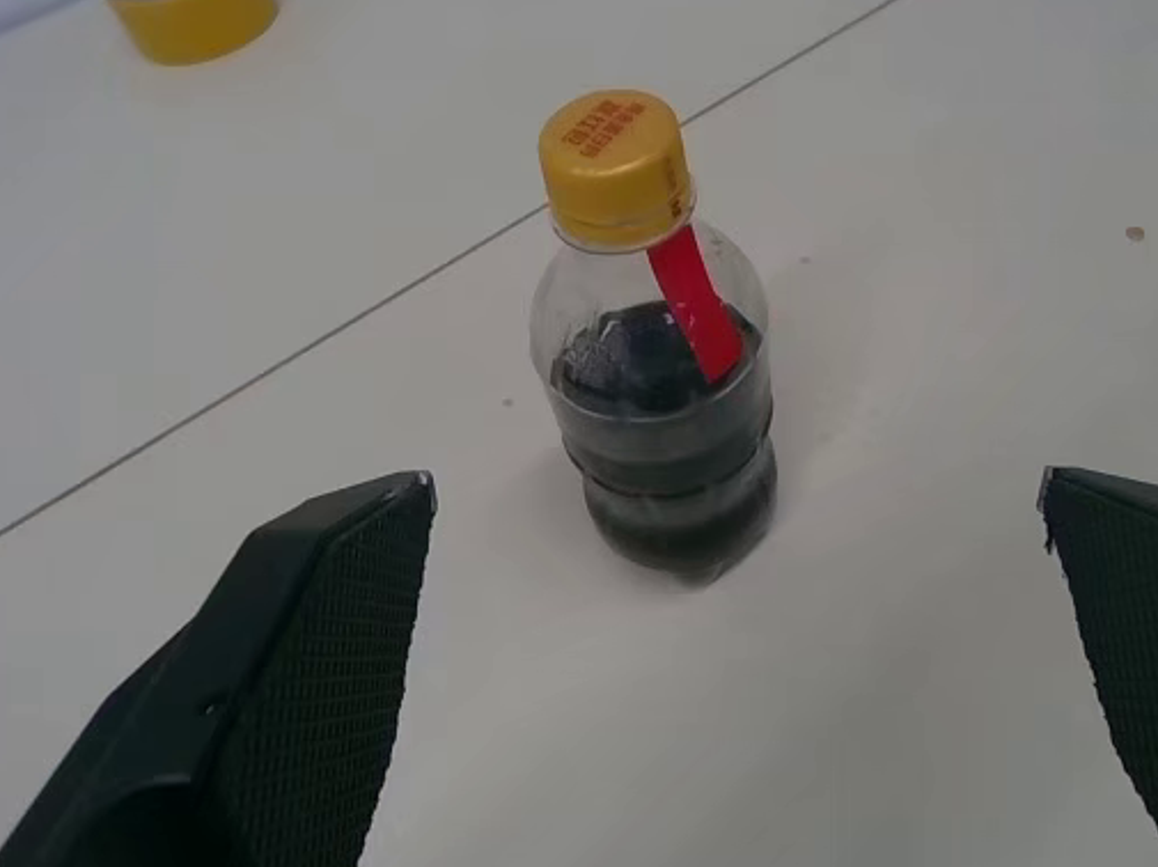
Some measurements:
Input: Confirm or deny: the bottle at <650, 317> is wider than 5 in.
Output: No.
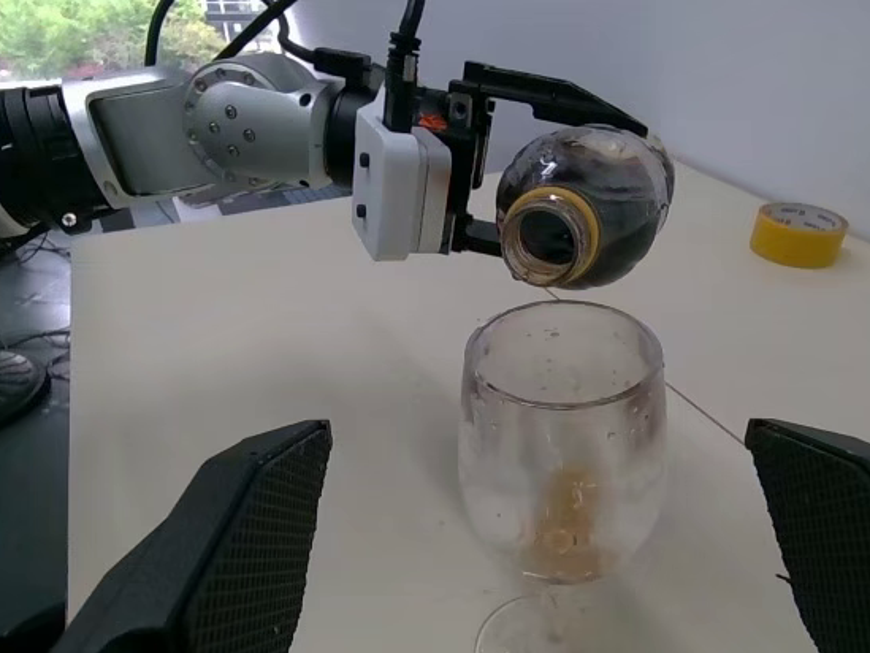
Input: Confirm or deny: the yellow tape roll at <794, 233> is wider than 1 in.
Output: Yes.
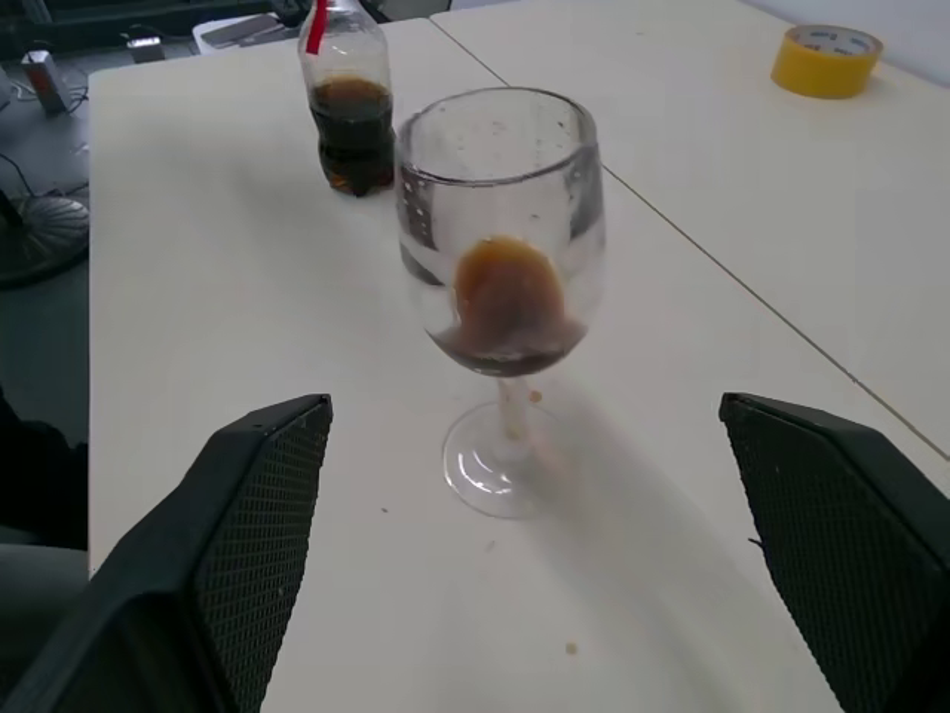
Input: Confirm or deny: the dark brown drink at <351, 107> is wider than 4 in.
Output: No.
